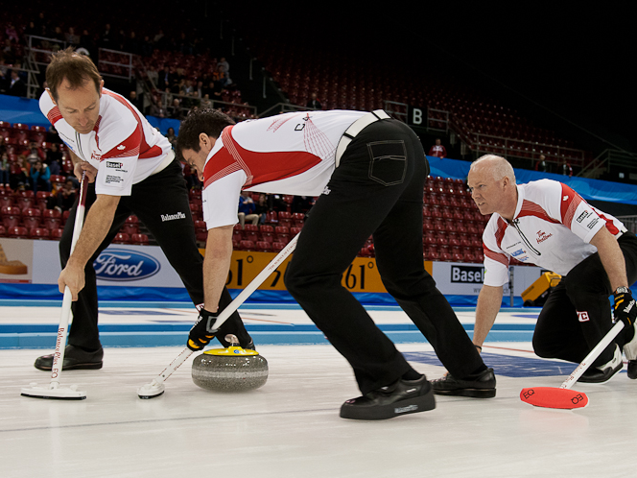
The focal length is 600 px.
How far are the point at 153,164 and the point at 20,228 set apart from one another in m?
7.71

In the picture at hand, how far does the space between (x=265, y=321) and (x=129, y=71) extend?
940 cm

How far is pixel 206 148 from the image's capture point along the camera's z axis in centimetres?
250

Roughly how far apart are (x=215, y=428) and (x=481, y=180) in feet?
5.45

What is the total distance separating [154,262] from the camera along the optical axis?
1034cm

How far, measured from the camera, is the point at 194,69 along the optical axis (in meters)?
15.9

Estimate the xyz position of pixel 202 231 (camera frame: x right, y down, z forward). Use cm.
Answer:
(-214, -13, 1122)

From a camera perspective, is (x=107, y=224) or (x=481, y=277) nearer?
(x=107, y=224)

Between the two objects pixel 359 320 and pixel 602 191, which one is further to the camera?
pixel 602 191

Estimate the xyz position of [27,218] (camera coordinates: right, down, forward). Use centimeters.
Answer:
(-482, -34, 1005)

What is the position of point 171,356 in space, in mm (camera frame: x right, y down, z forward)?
(-924, 738, 3797)

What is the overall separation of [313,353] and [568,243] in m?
1.94

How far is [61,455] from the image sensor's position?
56.9 inches

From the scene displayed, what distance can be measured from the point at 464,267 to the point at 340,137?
11.3 m

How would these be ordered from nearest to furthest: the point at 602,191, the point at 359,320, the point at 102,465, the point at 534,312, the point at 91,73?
the point at 102,465
the point at 359,320
the point at 91,73
the point at 534,312
the point at 602,191

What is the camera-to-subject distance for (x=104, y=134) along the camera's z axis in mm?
2582

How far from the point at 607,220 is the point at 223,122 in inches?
78.2

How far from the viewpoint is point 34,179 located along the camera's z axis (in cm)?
1071

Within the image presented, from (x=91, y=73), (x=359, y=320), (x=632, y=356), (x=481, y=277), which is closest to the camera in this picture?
(x=359, y=320)

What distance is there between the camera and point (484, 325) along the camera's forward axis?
305cm

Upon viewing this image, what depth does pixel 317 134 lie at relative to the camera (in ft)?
6.83

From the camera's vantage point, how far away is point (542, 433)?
180 cm

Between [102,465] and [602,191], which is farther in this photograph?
[602,191]
